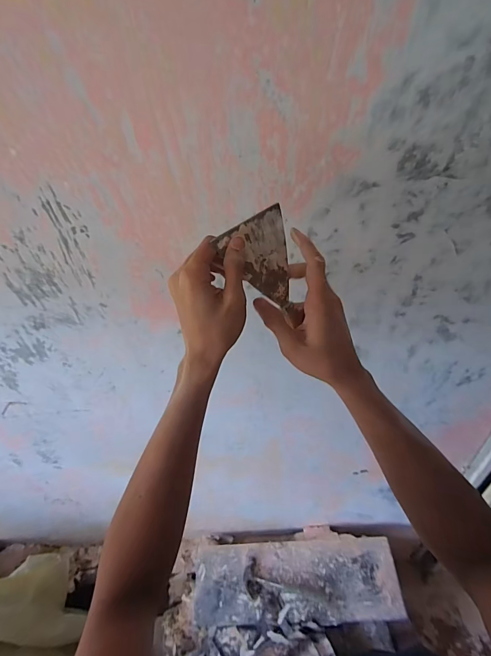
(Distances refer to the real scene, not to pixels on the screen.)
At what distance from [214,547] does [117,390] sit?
94.3cm

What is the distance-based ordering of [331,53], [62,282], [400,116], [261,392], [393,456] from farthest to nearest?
[261,392] > [62,282] > [400,116] > [331,53] > [393,456]

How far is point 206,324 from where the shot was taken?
320 mm

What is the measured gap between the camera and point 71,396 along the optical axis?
85.4cm

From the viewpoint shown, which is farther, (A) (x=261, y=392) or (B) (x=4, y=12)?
(A) (x=261, y=392)

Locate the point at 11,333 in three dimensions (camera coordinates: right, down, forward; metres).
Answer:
(-0.470, 0.010, 0.707)

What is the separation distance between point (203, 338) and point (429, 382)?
683 mm

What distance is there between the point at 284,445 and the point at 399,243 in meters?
0.675

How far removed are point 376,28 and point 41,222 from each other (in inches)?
20.44

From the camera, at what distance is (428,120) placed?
1.512 ft

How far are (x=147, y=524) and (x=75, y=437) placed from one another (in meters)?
0.745

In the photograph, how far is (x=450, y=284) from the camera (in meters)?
0.635

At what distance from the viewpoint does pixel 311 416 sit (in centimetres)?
92.4

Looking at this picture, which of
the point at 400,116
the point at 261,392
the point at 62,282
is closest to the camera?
the point at 400,116

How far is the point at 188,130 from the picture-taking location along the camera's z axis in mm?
466

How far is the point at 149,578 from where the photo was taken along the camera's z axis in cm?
34.0

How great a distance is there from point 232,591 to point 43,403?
0.974 meters

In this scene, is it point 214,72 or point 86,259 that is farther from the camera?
point 86,259

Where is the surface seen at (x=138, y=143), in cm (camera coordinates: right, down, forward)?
(-14.5, -24.9, 47.6)

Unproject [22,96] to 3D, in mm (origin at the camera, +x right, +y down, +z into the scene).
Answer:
(-274, -284, 432)

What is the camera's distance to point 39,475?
114.3cm

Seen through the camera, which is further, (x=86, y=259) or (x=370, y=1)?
(x=86, y=259)

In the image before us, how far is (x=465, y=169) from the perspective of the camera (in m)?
0.503
